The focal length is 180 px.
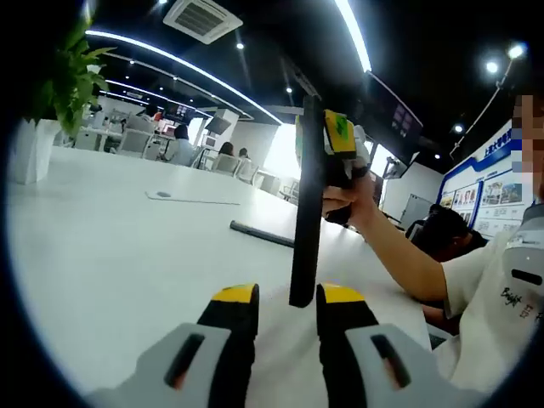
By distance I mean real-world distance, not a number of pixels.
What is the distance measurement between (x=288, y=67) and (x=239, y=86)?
5.828 ft

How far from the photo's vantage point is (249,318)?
7.3 centimetres

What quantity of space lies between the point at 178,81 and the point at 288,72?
348.0cm

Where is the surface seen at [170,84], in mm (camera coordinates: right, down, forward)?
(-3656, -3928, 3856)

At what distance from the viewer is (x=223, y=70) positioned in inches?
122.14

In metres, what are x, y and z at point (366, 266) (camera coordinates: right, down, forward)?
(0.205, 0.148, 0.393)

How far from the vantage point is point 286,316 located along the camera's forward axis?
16.8 centimetres

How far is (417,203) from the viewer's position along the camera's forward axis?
221.7 cm

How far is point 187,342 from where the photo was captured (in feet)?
0.156

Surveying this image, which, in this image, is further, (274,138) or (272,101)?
(274,138)

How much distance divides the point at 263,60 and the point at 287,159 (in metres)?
3.105

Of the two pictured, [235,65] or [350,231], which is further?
[235,65]

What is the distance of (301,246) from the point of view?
101 mm

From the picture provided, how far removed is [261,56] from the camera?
2.425m

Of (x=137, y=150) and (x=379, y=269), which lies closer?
(x=379, y=269)

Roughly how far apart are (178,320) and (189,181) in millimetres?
609

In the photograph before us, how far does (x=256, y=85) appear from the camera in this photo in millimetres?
3658
